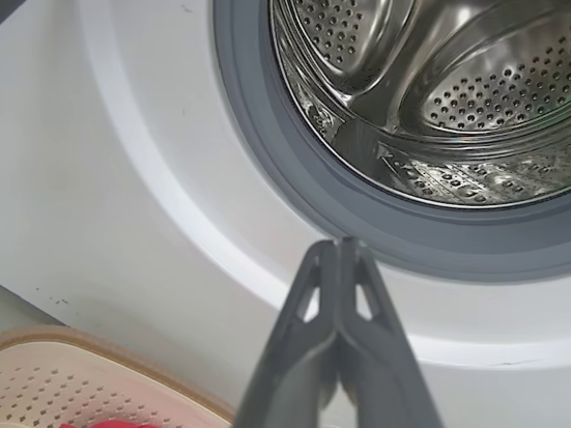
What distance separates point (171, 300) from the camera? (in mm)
About 467 mm from the camera.
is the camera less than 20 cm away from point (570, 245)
No
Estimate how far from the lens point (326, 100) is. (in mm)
I'd say 727 mm.
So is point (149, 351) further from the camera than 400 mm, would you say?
Yes
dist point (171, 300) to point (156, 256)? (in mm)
I get 50 mm.
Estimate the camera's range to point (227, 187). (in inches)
Around 15.9 in.
